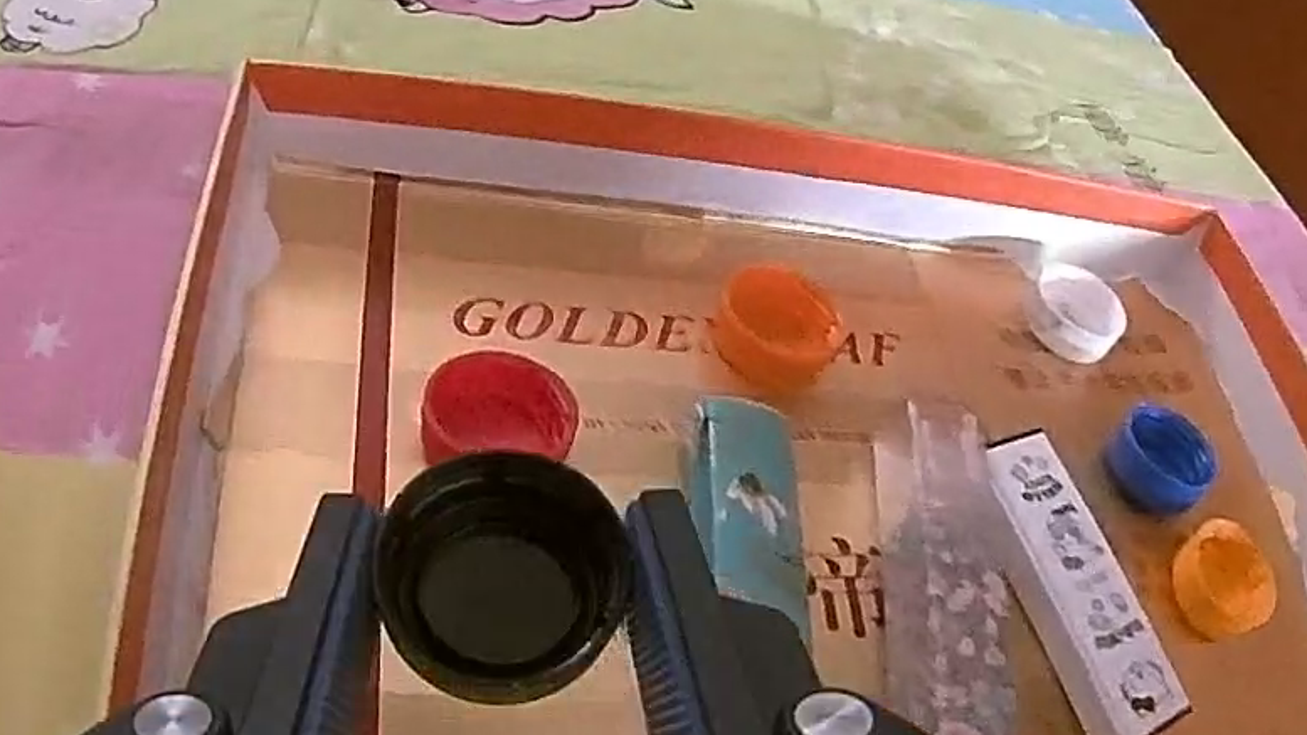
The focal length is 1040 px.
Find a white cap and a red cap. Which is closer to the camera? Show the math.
White cap: at (1075, 306), depth ≈ 26.1 cm
Red cap: at (498, 402), depth ≈ 20.2 cm
Depths: 20.2 < 26.1
Closer: red cap
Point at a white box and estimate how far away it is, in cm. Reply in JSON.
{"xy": [1090, 594], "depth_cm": 18.9}
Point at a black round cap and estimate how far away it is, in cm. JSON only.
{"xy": [502, 576], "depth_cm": 11.7}
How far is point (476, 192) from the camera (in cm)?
26.3
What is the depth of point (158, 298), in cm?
22.1
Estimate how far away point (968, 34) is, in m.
0.40
